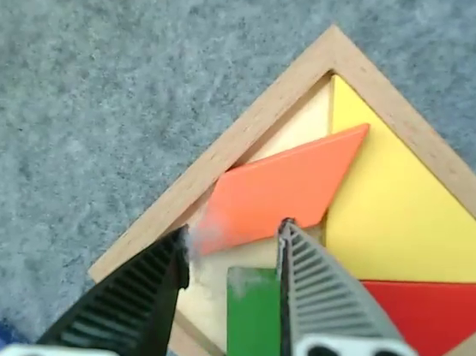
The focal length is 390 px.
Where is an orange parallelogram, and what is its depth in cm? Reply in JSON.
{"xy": [280, 192], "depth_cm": 12.5}
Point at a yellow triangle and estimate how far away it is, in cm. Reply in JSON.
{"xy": [400, 206], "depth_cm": 12.5}
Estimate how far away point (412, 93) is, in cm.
12.6
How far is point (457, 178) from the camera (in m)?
0.12
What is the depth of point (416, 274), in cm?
12.9
